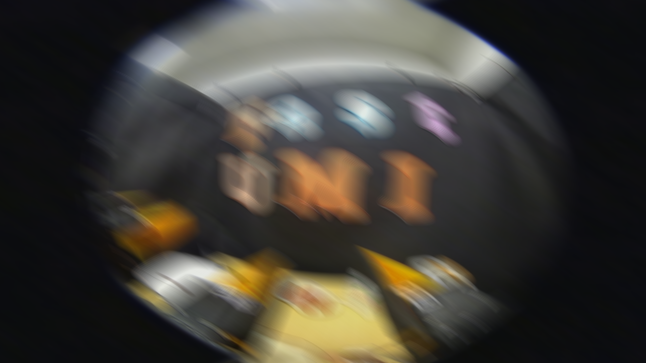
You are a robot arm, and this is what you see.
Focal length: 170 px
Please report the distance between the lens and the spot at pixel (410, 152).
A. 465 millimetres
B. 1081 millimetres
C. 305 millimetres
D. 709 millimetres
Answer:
D
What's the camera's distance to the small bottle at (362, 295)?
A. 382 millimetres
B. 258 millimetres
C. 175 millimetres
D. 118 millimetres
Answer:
A
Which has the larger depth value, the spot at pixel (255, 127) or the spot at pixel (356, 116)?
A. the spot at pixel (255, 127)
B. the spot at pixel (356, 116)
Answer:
A
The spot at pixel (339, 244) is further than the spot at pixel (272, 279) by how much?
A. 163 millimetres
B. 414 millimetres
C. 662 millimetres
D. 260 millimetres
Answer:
C
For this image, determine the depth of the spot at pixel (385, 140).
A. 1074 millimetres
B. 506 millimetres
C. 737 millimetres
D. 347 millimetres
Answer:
C
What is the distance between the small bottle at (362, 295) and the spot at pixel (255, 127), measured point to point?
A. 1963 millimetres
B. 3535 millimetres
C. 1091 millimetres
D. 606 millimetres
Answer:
C
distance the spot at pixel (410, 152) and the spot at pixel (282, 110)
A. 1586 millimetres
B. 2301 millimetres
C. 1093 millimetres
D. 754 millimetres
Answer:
D
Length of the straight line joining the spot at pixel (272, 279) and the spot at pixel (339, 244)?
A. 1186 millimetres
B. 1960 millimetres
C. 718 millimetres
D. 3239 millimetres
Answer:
C
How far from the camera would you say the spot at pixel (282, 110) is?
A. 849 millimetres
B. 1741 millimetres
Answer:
A
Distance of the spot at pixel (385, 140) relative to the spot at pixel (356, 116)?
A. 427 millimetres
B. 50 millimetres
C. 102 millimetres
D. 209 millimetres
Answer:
D
